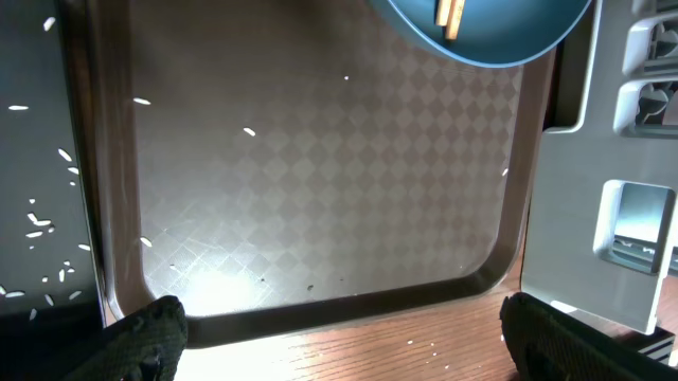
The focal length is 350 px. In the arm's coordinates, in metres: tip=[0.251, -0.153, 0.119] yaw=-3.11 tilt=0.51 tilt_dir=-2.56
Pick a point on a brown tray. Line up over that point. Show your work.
Brown tray: pixel (342, 216)
Spot straight below the gripper: (250, 208)
Error right in the picture ≈ 0.061 m
Error up in the picture ≈ -0.011 m
Picture right, in the arm's axes = (cos(yaw), sin(yaw)) = (cos(-3.11), sin(-3.11)) = (-1.000, -0.032)
Picture up, in the arm's axes = (-sin(yaw), cos(yaw)) = (0.032, -1.000)
Move = error right * picture right + error up * picture up = 0.061 * (-1.000, -0.032) + (-0.011) * (0.032, -1.000) = (-0.061, 0.009) m
New position = tip + move = (0.251, -0.153) + (-0.061, 0.009) = (0.190, -0.144) m
Distance to move = sqrt((-0.061)^2 + 0.009^2) = 0.062 m
Already lined up (within 0.02 m)? 0.062 >= 0.02, so no
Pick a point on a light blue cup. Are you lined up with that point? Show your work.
Light blue cup: pixel (512, 30)
Spot straight below the gripper: (250, 208)
Error right in the picture ≈ 0.173 m
Error up in the picture ≈ 0.114 m
Picture right, in the arm's axes = (cos(yaw), sin(yaw)) = (cos(-3.11), sin(-3.11)) = (-1.000, -0.032)
Picture up, in the arm's axes = (-sin(yaw), cos(yaw)) = (0.032, -1.000)
Move = error right * picture right + error up * picture up = 0.173 * (-1.000, -0.032) + 0.114 * (0.032, -1.000) = (-0.169, -0.120) m
New position = tip + move = (0.251, -0.153) + (-0.169, -0.120) = (0.082, -0.273) m
Distance to move = sqrt((-0.169)^2 + (-0.120)^2) = 0.207 m
Lined up (within 0.02 m)? 0.207 >= 0.02, so no
